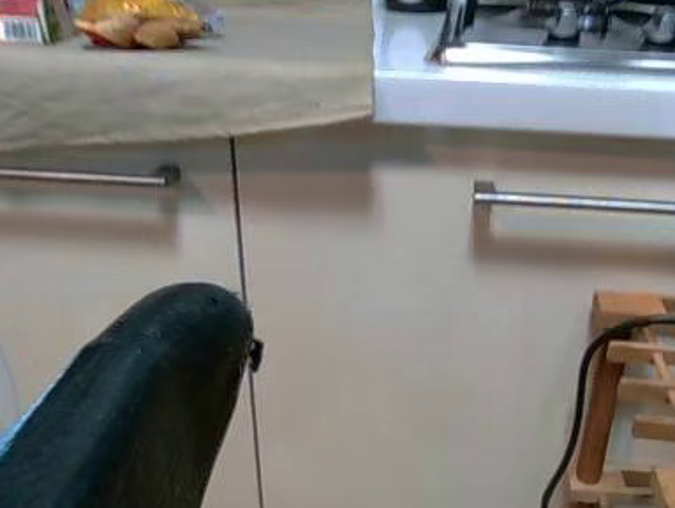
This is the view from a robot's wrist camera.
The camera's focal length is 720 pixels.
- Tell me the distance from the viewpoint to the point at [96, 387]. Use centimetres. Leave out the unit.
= 7.1
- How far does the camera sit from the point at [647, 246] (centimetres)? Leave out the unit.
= 52.0
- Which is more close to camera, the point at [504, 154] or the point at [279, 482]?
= point at [504, 154]
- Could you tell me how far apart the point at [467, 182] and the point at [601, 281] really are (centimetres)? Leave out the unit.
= 13.3
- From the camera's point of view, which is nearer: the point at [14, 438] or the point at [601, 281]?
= point at [14, 438]
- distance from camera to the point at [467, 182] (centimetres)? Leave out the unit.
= 52.9
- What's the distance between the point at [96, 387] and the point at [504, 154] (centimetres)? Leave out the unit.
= 47.4
